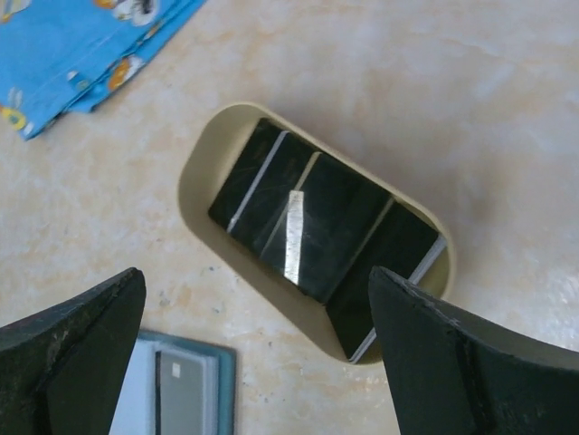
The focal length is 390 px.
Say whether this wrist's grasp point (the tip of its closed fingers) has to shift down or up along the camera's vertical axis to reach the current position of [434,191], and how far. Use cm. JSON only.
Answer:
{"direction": "up", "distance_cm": 3.7}

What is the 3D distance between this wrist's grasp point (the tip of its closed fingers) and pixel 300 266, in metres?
0.12

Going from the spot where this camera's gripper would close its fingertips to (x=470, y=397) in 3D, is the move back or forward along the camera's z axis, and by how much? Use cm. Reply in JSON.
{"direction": "back", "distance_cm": 7.1}

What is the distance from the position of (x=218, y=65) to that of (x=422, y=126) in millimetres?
172

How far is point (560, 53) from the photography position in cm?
21.9

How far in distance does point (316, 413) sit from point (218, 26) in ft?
1.02

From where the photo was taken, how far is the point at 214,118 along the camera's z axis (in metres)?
0.27

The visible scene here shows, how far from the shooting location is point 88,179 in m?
0.39

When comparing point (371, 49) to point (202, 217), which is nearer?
point (371, 49)

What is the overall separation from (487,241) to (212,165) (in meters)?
0.19

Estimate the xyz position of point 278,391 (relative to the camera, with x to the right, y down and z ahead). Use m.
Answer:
(-0.009, 0.130, 0.290)

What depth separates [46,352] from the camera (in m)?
0.08

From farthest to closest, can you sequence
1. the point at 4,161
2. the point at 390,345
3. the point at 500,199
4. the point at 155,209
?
the point at 4,161 → the point at 155,209 → the point at 500,199 → the point at 390,345

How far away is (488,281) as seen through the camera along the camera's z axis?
231mm

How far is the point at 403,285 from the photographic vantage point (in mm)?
122

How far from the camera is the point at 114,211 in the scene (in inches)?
14.64

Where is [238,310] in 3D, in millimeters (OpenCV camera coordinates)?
(-41, 73, 306)

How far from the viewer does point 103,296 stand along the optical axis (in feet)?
0.35

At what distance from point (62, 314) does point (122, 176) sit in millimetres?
303

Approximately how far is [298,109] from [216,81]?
0.08 metres

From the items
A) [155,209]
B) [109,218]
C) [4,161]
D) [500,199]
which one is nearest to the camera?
[500,199]

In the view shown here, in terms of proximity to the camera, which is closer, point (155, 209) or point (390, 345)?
point (390, 345)

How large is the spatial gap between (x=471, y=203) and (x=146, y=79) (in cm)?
29.4

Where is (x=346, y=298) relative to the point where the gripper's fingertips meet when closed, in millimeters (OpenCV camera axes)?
(48, 29, 100)

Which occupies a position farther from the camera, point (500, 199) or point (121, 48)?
point (121, 48)

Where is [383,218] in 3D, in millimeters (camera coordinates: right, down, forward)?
(56, 1, 241)

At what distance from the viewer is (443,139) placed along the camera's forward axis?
0.800 ft
